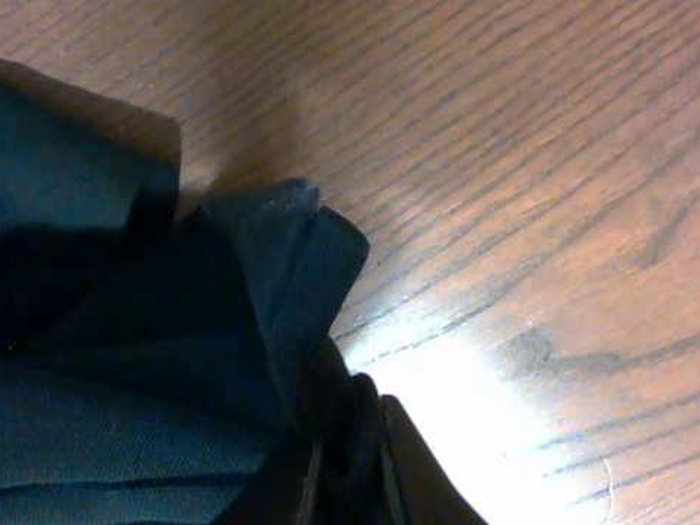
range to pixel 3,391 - 128 mm
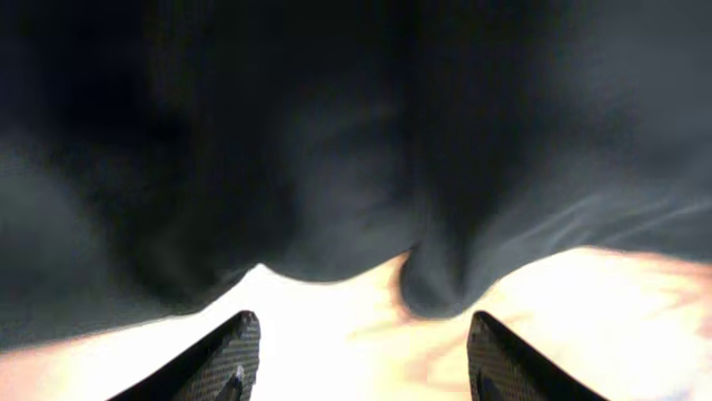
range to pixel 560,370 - 64 mm
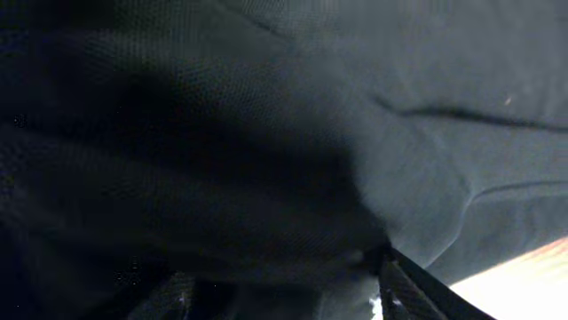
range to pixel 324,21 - 124 mm
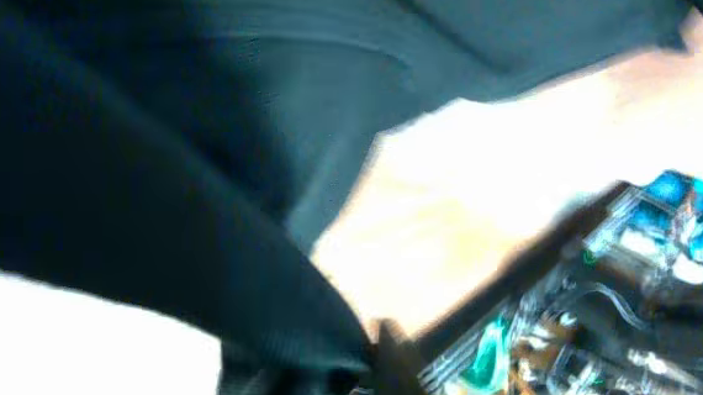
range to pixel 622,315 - 361 mm
